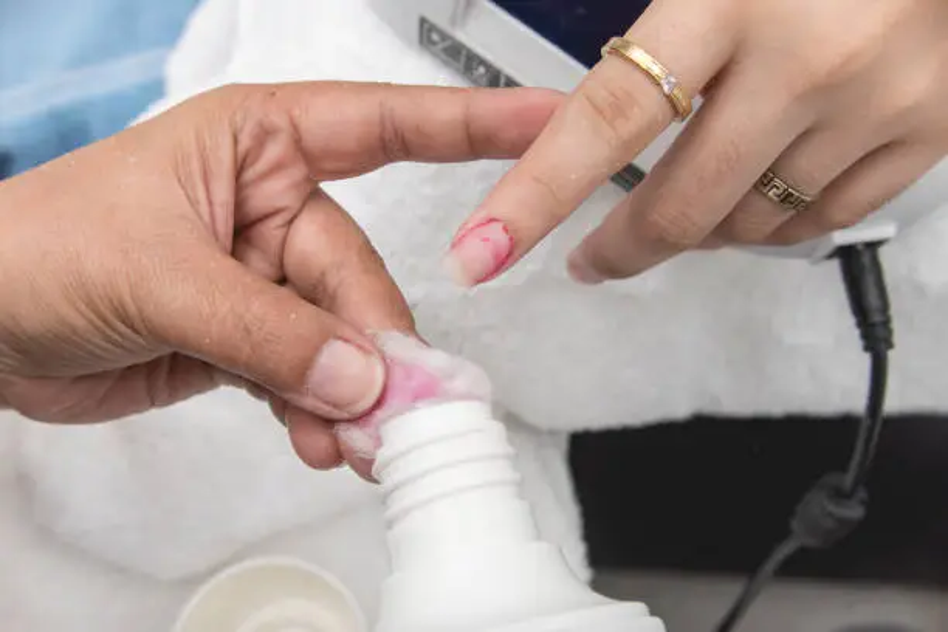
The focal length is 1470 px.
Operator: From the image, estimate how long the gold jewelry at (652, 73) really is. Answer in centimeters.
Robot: 2.0 centimetres
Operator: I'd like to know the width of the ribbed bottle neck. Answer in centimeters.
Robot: 2.7 centimetres
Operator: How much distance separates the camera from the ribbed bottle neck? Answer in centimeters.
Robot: 25.6 centimetres
